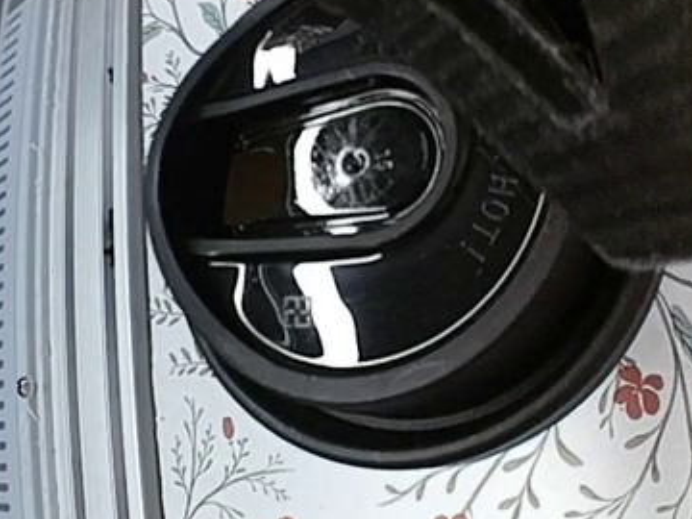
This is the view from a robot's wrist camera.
**Say how far pixel (x=389, y=323) is from pixel (x=252, y=29). Give it in inches. Just the number.**
2.1

**Would pixel (x=72, y=139) be farther from the viewpoint than pixel (x=389, y=323)? Write 1 for yes and 0 for no.**
1

**What depth does the camera see pixel (x=252, y=29) at in inches? Just the number.**
4.0

**Quick one: depth of pixel (x=425, y=416) in inches? Just the number.**
3.4

